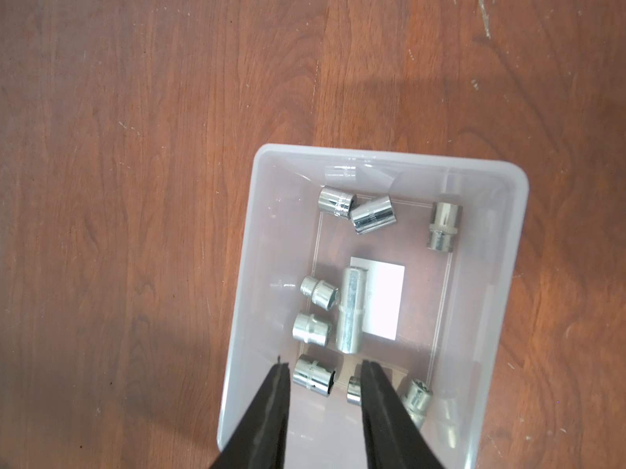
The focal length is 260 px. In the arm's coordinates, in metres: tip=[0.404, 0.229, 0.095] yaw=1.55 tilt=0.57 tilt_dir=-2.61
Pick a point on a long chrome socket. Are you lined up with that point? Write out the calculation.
Long chrome socket: at (351, 306)
Where the gripper would land: (370, 313)
Gap right in the image: about -0.012 m
Gap up in the image: about 0.004 m
Image right, in the arm's axes = (cos(yaw), sin(yaw)) = (cos(1.55), sin(1.55)) = (0.021, 1.000)
Image up, in the arm's axes = (-sin(yaw), cos(yaw)) = (-1.000, 0.021)
Move = gap right * image right + gap up * image up = -0.012 * (0.021, 1.000) + 0.004 * (-1.000, 0.021) = (-0.004, -0.012) m
Goal = tip + move = (0.404, 0.229) + (-0.004, -0.012) = (0.400, 0.217) m
Distance to move = sqrt((-0.004)^2 + (-0.012)^2) = 0.013 m
Lined up (within 0.02 m)? 0.013 < 0.02, so yes
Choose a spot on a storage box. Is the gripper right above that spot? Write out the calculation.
Storage box: at (299, 241)
Where the gripper would land: (370, 313)
Gap right in the image: about -0.041 m
Gap up in the image: about 0.045 m
Image right, in the arm's axes = (cos(yaw), sin(yaw)) = (cos(1.55), sin(1.55)) = (0.021, 1.000)
Image up, in the arm's axes = (-sin(yaw), cos(yaw)) = (-1.000, 0.021)
Move = gap right * image right + gap up * image up = -0.041 * (0.021, 1.000) + 0.045 * (-1.000, 0.021) = (-0.046, -0.040) m
Goal = tip + move = (0.404, 0.229) + (-0.046, -0.040) = (0.358, 0.189) m
Distance to move = sqrt((-0.046)^2 + (-0.040)^2) = 0.061 m
Lined up (within 0.02 m)? 0.061 >= 0.02, so no
